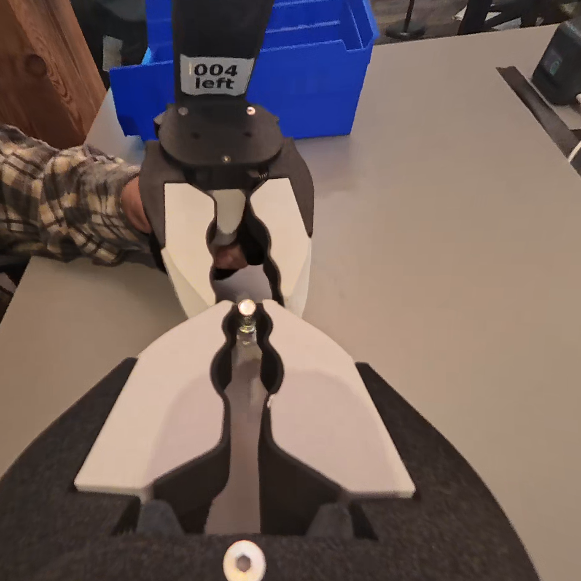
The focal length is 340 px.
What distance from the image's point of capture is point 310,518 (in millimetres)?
67

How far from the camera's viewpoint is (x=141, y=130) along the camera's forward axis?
0.426m

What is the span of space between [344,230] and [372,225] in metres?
0.028

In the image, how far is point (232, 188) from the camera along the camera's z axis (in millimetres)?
213

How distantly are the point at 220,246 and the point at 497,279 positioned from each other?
243mm

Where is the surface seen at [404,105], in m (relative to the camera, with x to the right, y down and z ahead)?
(0.143, -0.240, 0.505)

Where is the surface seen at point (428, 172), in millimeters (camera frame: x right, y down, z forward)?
(146, -126, 417)

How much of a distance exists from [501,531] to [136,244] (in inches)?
12.74

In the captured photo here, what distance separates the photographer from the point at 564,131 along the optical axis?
0.454 meters

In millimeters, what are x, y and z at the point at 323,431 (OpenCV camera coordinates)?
(7, 31, 73)

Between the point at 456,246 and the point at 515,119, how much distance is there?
0.759ft

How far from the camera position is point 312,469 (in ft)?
0.210

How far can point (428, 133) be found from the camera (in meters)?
0.462

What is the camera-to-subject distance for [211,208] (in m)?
0.188

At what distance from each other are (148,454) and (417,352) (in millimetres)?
253

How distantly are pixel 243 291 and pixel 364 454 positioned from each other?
0.845 feet

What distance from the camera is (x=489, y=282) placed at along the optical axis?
12.69 inches

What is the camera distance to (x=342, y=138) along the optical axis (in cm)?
46.2
